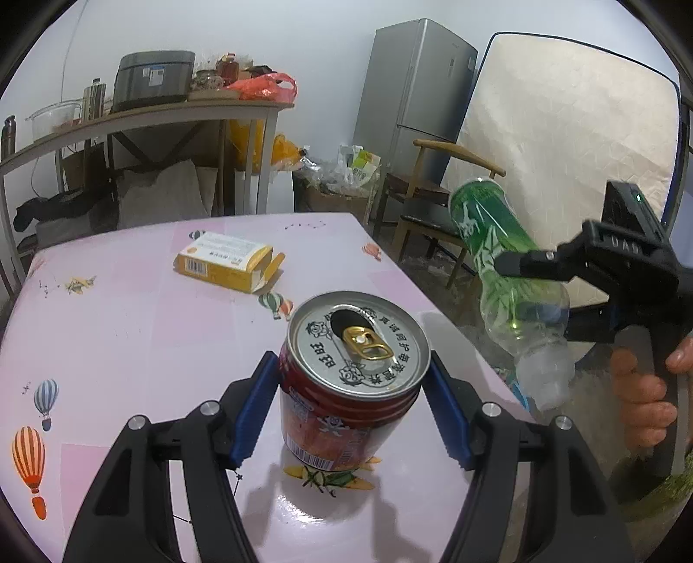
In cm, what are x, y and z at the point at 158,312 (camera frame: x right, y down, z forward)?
(-21.7, 2.2, 25.0)

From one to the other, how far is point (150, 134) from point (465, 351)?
1.848 meters

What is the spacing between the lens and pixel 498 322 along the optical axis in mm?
179

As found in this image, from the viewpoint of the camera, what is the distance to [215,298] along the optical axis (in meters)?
0.291

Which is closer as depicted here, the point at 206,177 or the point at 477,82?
the point at 206,177

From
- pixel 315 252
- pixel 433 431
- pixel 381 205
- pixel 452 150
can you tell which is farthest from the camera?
pixel 381 205

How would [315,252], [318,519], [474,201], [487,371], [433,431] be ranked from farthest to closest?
[315,252], [487,371], [474,201], [433,431], [318,519]

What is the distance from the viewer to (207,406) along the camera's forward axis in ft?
0.230

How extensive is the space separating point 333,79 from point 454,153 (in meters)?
1.316

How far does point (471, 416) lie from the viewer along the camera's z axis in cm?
7.0

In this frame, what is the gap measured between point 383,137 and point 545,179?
1.108m

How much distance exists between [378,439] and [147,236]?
1.608ft

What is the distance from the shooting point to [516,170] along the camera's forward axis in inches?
47.38

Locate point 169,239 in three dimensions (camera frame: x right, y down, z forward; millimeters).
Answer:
(-304, -90, 376)

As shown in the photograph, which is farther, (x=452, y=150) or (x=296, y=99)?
(x=296, y=99)

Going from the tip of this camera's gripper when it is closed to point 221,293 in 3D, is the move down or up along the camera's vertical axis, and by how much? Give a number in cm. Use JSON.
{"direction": "up", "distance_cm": 3.4}

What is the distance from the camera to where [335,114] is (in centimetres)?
179.8

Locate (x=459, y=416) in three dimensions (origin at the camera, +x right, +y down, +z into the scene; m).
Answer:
(0.035, 0.039, 0.071)

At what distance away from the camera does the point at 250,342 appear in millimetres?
251

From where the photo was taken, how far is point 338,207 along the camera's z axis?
4.800 feet

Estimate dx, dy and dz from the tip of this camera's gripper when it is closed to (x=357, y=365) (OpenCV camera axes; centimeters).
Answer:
(0.4, -0.8, -3.6)

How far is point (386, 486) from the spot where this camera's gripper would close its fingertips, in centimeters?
11.7

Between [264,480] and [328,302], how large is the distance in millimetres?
140

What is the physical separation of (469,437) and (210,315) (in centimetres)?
27.7

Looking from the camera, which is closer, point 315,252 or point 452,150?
point 315,252

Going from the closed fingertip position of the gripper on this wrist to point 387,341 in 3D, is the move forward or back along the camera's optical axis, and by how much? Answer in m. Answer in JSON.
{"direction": "back", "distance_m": 0.023}

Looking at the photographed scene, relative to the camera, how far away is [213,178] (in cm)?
112.7
